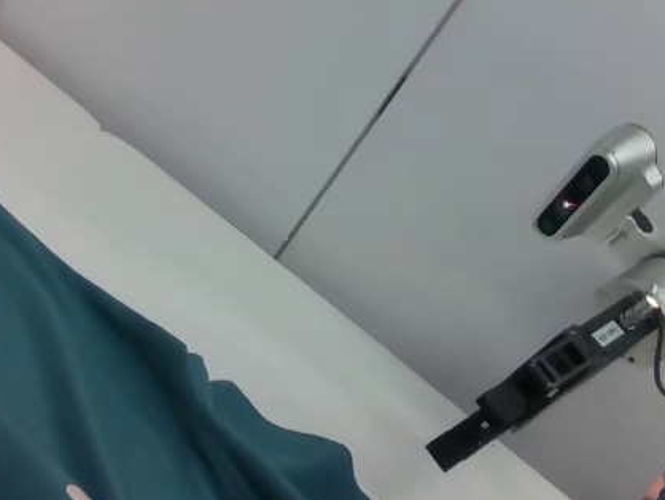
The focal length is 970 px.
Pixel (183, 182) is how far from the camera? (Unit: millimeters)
Around 931 mm.
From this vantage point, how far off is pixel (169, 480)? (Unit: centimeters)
That's 45.0 cm.
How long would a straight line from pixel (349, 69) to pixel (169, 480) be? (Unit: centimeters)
It's about 52.2 cm.
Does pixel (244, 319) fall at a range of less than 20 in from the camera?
No
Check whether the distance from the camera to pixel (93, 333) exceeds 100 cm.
No
